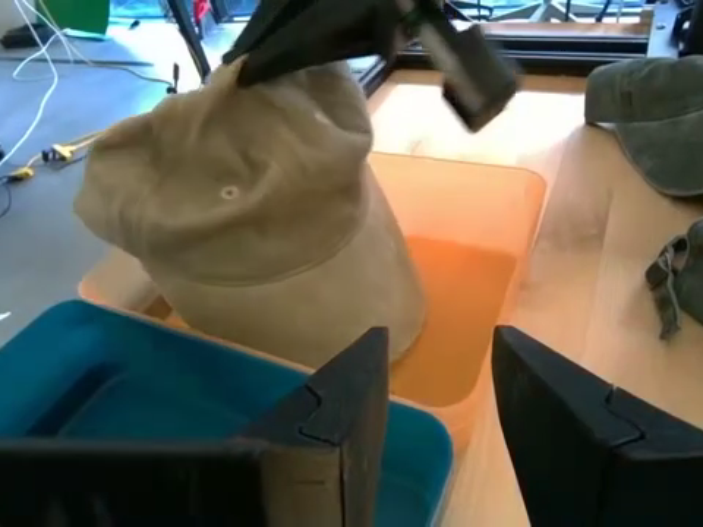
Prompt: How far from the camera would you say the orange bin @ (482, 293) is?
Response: Approximately 33 centimeters

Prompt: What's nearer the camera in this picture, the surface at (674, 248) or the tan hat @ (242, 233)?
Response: The tan hat @ (242, 233)

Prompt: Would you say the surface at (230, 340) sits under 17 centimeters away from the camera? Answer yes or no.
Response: No

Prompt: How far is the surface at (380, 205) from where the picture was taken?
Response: Approximately 28 centimeters

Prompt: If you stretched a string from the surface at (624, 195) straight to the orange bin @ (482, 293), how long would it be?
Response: Approximately 16 centimeters

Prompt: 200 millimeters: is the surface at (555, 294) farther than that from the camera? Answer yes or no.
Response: Yes

